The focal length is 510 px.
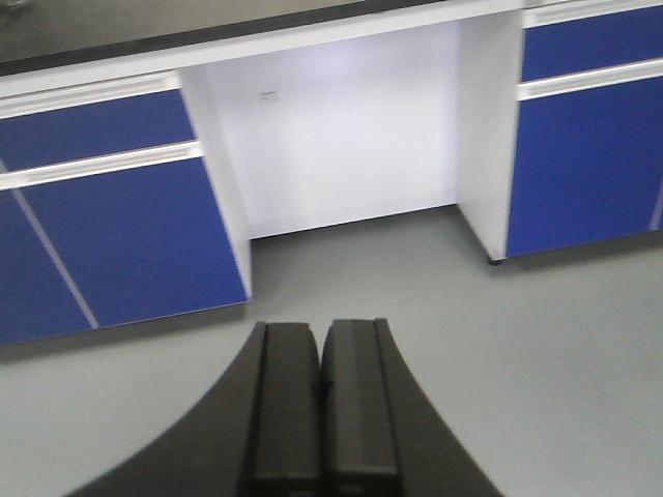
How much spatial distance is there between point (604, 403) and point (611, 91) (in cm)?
63.6

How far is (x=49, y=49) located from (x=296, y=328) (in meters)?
0.99

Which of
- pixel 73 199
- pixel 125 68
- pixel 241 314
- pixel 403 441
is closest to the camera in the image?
pixel 403 441

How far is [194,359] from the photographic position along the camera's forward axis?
1270 millimetres

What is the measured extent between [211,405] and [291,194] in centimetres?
143.7

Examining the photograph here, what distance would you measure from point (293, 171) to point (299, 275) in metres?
0.30

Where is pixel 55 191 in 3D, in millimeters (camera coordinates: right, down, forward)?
(-539, -75, 1052)

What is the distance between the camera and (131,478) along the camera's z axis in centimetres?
6.5

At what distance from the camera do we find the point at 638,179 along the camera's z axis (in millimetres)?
1219

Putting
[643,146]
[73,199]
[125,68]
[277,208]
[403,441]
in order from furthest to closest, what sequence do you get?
[277,208] > [643,146] > [73,199] > [125,68] > [403,441]

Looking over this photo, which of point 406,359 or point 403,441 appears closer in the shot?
point 403,441

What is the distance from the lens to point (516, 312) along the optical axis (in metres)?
1.25

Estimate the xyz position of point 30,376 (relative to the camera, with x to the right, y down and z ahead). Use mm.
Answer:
(-733, 377, 1308)

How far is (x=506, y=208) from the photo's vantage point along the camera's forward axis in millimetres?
1227

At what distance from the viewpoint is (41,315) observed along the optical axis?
48.83 inches

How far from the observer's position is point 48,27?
1041 millimetres

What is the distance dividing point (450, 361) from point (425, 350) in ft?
0.20

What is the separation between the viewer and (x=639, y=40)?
1.01 meters

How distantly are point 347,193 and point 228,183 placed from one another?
0.40 meters

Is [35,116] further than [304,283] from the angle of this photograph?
No

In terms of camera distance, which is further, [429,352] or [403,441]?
[429,352]

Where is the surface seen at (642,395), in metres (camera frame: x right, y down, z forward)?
(0.645, 0.334, 1.030)

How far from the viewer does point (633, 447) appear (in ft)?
3.12
